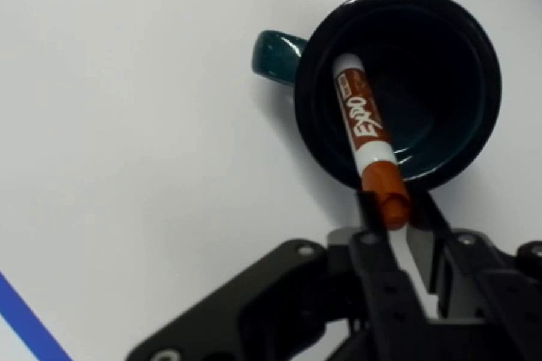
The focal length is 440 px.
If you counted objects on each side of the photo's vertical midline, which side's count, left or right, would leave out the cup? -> left
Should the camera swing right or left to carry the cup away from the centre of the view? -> left
